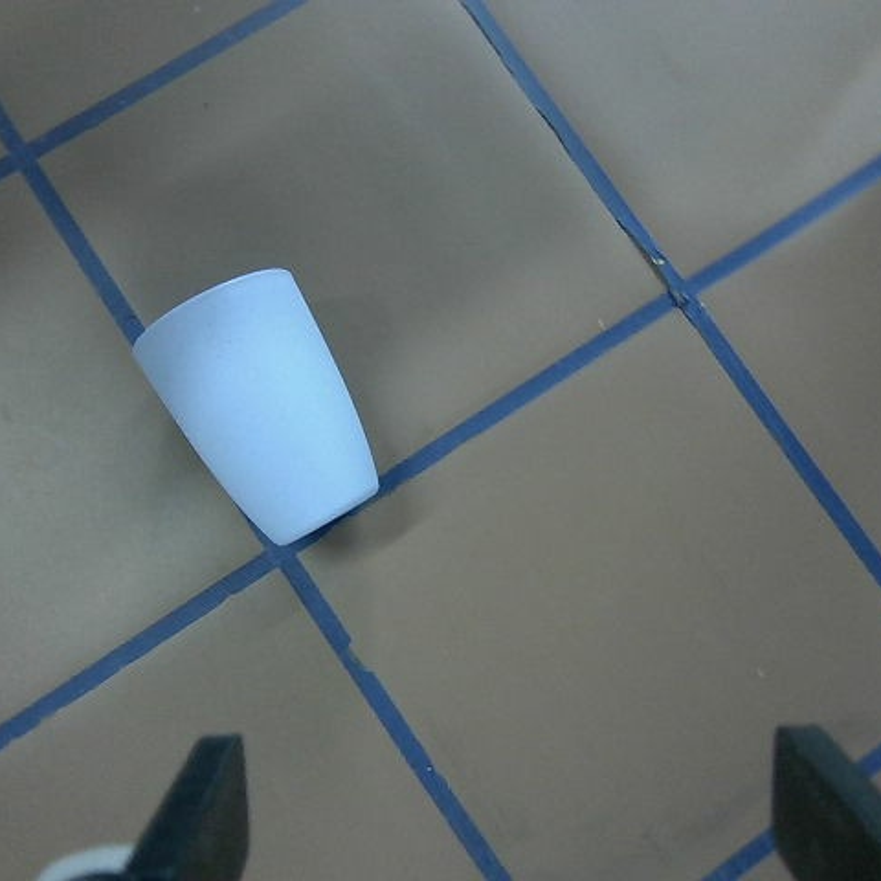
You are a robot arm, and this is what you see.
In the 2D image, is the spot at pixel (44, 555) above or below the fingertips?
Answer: above
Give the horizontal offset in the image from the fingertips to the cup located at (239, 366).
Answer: 9.6 cm to the left
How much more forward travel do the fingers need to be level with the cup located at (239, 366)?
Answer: 19.4 cm
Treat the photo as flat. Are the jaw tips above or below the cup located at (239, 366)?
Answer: below
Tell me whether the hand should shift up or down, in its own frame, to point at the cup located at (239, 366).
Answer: up
